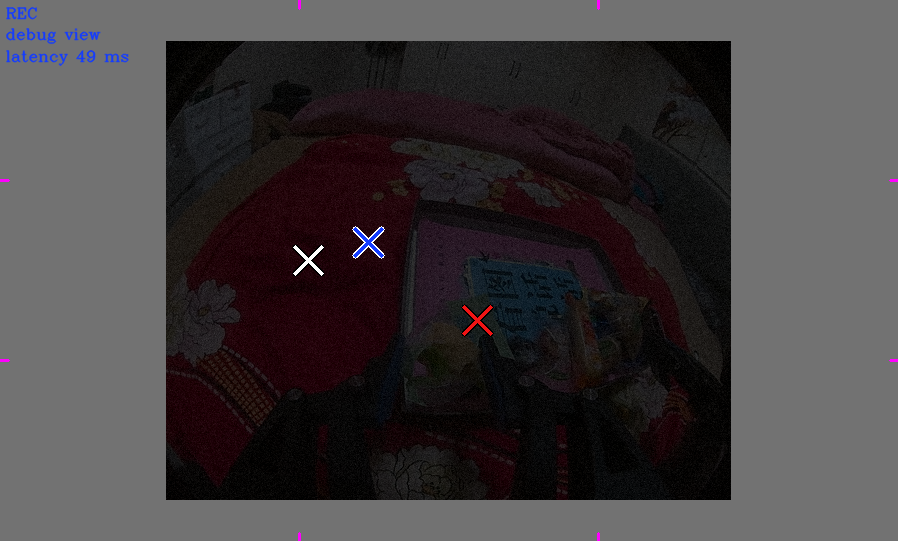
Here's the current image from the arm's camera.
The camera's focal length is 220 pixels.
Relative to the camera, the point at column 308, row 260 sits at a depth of 193 millimeters.
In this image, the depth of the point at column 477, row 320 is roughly 144 millimeters.
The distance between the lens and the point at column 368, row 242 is 220 millimeters.
